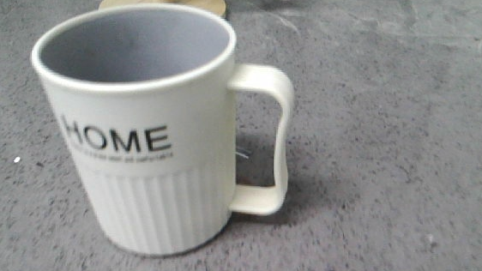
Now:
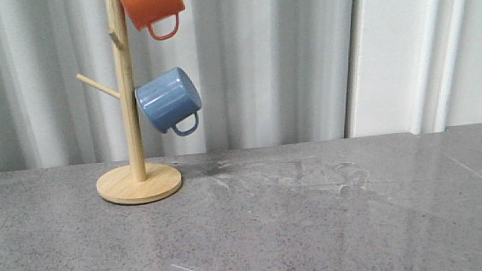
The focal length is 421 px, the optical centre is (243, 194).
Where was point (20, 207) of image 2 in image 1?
out of view
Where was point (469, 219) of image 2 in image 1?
out of view
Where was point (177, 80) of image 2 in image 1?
out of view
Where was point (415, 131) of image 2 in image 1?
out of view
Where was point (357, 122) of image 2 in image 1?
out of view
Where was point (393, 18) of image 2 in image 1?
out of view
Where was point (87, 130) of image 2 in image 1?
out of view
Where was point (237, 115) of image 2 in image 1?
out of view
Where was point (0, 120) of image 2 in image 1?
out of view
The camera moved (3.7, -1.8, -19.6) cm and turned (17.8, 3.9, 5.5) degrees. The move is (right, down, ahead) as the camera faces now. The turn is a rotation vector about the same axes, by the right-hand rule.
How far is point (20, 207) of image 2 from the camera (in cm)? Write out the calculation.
Match in image 1: out of view, so can't triangulate
Depth ≈ 61.6 cm
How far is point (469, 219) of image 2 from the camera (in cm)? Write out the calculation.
Match in image 1: out of view, so can't triangulate
Depth ≈ 52.5 cm
